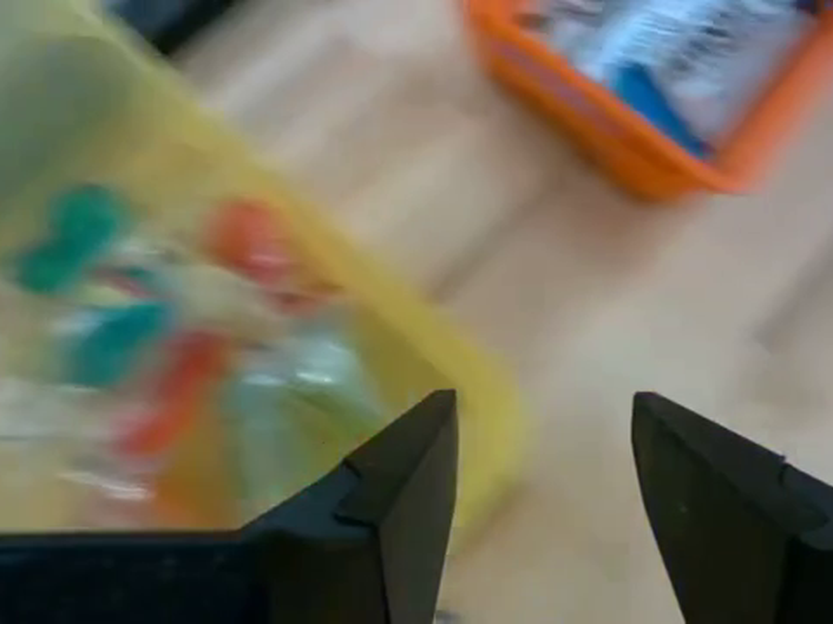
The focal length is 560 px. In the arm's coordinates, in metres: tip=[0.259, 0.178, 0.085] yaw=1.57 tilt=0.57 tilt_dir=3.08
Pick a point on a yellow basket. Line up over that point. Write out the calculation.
Yellow basket: pixel (65, 111)
Where the gripper would land: (516, 426)
Offset right in the picture ≈ -0.146 m
Offset up in the picture ≈ 0.098 m
Picture right, in the arm's axes = (cos(yaw), sin(yaw)) = (cos(1.57), sin(1.57)) = (0.001, 1.000)
Picture up, in the arm's axes = (-sin(yaw), cos(yaw)) = (-1.000, 0.001)
Move = offset right × picture right + offset up × picture up = -0.146 × (0.001, 1.000) + 0.098 × (-1.000, 0.001) = (-0.098, -0.146) m
Target = tip + move = (0.259, 0.178) + (-0.098, -0.146) = (0.161, 0.032) m
Length of the move = √((-0.098)² + (-0.146)²) = 0.176 m
Lined up to begin with (within 0.02 m)? 0.176 ≥ 0.02, so no
